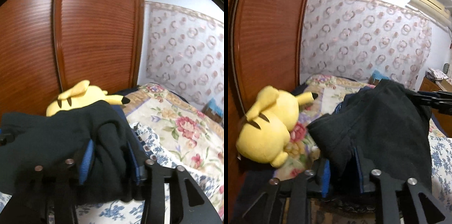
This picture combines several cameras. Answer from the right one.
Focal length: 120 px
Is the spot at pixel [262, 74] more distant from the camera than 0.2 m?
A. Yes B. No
A. Yes
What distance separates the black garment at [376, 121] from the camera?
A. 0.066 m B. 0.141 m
B. 0.141 m
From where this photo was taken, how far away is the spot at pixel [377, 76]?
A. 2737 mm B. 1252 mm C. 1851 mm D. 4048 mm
C. 1851 mm
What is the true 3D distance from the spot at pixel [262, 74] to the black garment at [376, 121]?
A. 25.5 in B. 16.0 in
A. 25.5 in
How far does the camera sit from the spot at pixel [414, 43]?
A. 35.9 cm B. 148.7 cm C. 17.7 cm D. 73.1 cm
B. 148.7 cm
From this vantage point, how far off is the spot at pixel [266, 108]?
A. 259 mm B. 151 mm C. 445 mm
C. 445 mm
